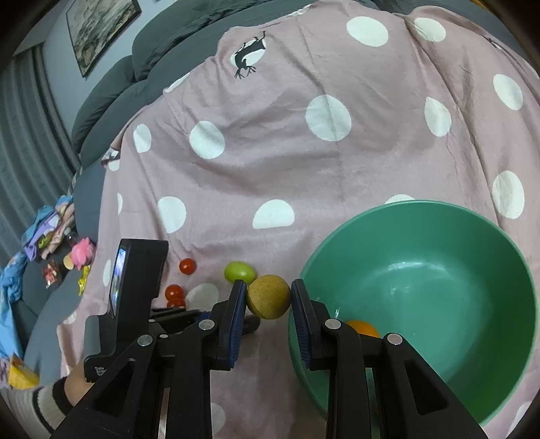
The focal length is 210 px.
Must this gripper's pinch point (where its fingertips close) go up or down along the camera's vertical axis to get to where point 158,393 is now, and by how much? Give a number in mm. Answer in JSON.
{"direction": "down", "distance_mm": 19}

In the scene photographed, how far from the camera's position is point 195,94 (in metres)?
0.30

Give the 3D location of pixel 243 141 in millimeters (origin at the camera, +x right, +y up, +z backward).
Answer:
(-41, 143, -307)

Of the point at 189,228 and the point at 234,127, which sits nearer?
the point at 234,127

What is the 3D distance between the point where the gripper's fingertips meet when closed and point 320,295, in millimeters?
64

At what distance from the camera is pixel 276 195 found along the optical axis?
1.128 ft

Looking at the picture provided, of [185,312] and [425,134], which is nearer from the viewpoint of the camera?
[185,312]

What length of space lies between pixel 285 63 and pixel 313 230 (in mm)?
255

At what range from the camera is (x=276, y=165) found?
1.032 feet

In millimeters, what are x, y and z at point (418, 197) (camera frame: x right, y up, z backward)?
(230, 52, -258)

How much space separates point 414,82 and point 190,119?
0.39 meters

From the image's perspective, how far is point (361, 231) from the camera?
18.4cm

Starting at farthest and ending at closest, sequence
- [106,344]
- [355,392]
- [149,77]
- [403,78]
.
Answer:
[149,77], [403,78], [106,344], [355,392]

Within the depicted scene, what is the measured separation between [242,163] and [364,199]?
203mm

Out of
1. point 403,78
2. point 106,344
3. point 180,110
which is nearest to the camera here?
point 106,344

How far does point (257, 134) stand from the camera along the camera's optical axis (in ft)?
0.97

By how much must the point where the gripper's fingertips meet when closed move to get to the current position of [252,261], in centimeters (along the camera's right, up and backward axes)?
(-2.5, -0.8, -17.0)

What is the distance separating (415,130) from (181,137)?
40.6cm

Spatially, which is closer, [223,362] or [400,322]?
[223,362]

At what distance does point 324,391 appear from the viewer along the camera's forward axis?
0.10 m

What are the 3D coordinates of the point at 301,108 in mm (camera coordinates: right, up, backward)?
(47, 179, -262)

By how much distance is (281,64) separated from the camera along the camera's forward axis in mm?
240

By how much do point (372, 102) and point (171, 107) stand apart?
0.36 metres

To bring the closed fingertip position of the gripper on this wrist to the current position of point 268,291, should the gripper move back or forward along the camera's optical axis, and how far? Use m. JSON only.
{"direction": "back", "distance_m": 0.023}

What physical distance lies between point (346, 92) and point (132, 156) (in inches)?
18.16

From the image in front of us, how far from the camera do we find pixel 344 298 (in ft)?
0.64

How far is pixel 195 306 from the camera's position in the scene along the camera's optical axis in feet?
0.92
